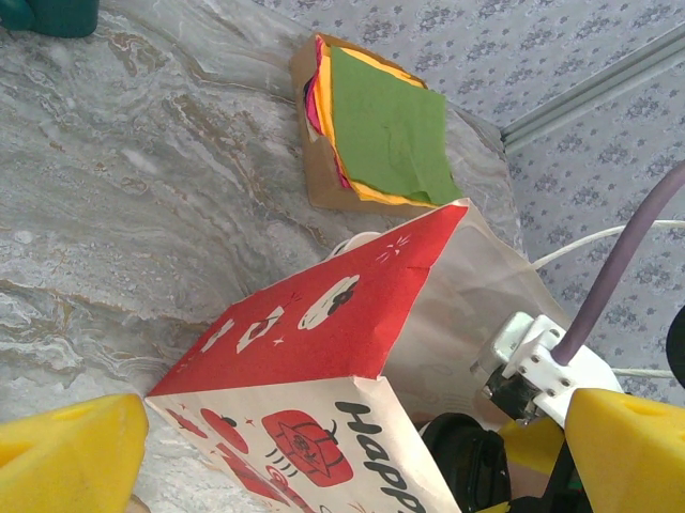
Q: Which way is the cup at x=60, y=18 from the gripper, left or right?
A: Looks like left.
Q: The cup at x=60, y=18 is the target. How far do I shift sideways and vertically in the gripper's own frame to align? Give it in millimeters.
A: The alignment correction needed for the cup at x=60, y=18 in the tool frame is 246 mm left and 102 mm up.
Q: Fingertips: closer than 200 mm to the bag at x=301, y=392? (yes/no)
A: yes
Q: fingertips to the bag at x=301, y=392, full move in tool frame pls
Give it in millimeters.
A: It's 20 mm left, 49 mm down and 58 mm forward.
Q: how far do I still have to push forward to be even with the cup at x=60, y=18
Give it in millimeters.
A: Approximately 329 mm.
